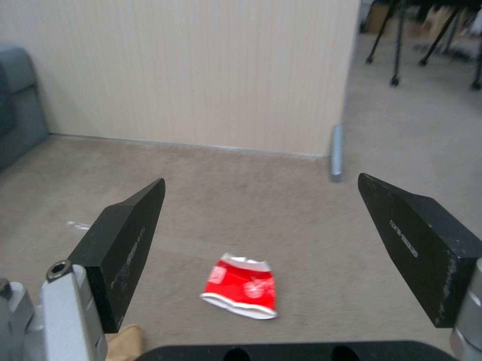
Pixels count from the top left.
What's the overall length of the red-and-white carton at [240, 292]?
I'd guess 0.159 metres.
